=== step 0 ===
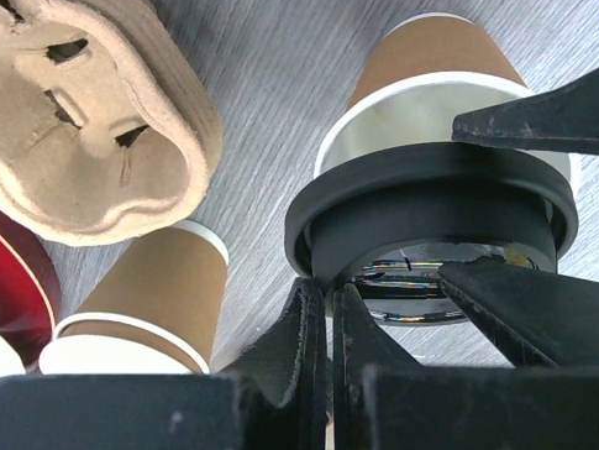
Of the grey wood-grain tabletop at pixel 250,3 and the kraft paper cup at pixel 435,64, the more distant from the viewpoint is the grey wood-grain tabletop.
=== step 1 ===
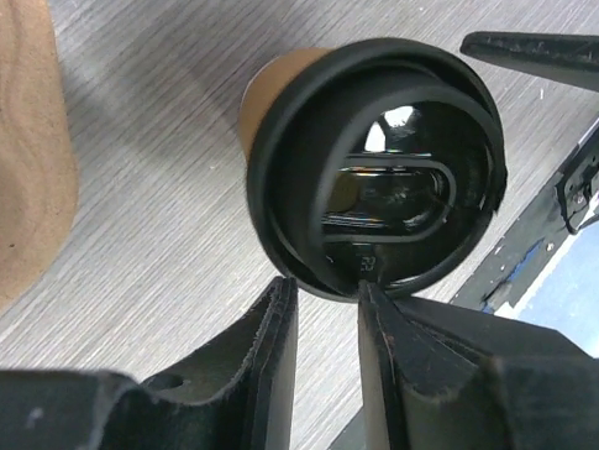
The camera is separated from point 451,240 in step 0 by 119 millimetres.
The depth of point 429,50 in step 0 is 167 millimetres.
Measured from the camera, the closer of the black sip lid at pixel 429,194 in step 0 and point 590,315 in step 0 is point 590,315 in step 0.
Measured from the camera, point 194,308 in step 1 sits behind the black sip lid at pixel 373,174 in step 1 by 108 millimetres.
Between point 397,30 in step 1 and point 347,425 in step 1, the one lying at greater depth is point 347,425 in step 1.
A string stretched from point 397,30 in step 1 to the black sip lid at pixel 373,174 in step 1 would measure 149 millimetres.
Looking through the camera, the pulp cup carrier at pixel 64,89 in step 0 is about 233 millimetres away.
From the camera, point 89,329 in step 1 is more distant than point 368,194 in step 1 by 75 millimetres.
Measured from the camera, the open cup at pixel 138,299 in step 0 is 262 millimetres away.
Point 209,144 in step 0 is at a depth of 211 millimetres.
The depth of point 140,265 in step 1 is 224 millimetres.
